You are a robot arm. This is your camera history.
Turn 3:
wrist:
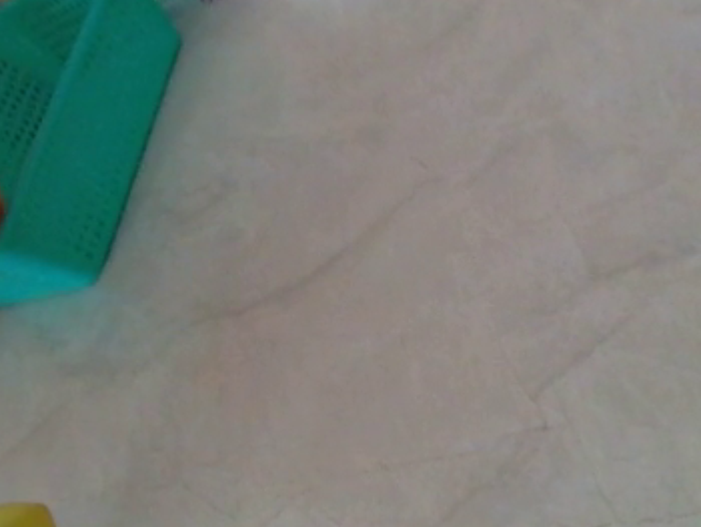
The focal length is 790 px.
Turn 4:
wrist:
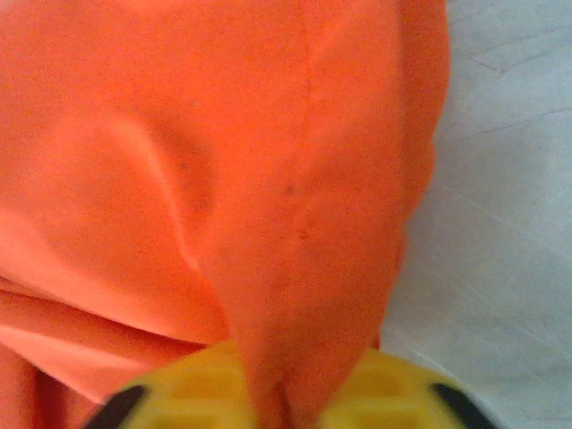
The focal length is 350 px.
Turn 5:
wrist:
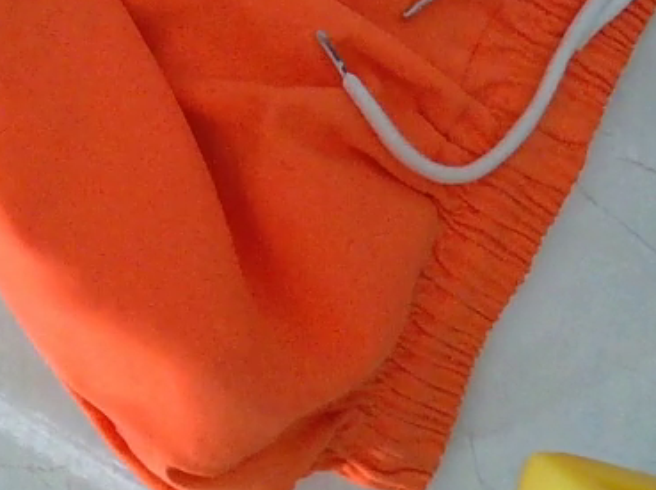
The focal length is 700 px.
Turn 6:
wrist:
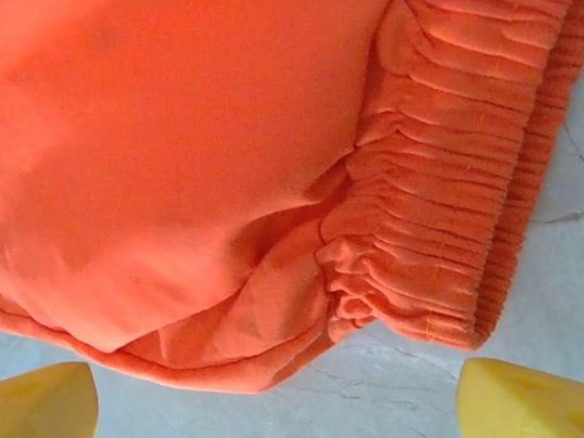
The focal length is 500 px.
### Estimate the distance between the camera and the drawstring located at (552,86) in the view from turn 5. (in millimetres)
224

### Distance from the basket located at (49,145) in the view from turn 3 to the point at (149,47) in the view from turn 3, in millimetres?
163

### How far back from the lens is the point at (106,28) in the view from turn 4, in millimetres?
136

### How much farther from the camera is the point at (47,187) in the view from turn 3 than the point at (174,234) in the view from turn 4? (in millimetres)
528

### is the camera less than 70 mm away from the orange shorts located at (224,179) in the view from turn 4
No.

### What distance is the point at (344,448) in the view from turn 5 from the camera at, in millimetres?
220

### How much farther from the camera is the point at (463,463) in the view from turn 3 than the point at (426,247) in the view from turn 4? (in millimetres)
295

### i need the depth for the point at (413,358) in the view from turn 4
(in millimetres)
104

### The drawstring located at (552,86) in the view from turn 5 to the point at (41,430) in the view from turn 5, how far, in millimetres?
207

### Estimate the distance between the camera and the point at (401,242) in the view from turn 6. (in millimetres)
121

